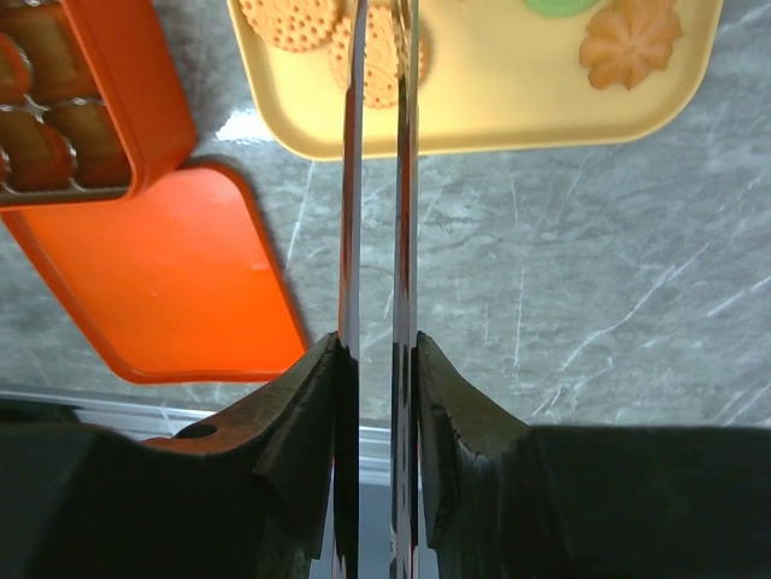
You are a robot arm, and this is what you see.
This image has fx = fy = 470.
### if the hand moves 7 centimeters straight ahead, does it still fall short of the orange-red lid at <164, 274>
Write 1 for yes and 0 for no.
1

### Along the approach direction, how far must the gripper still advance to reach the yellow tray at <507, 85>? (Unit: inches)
~6.0 inches.

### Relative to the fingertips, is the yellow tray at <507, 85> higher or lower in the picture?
Higher.

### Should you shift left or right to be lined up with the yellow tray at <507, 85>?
Right.

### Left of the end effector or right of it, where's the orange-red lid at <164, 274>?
Left.

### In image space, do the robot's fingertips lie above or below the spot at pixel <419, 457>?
Above.

